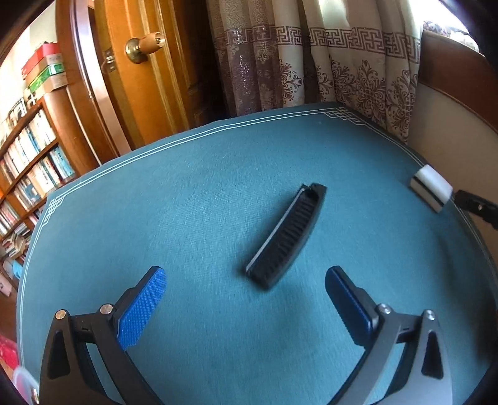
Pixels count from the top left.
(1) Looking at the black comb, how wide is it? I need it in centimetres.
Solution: approx. 2.6 cm
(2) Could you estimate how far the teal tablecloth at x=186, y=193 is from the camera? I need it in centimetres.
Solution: approx. 21.2 cm
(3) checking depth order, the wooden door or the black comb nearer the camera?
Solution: the black comb
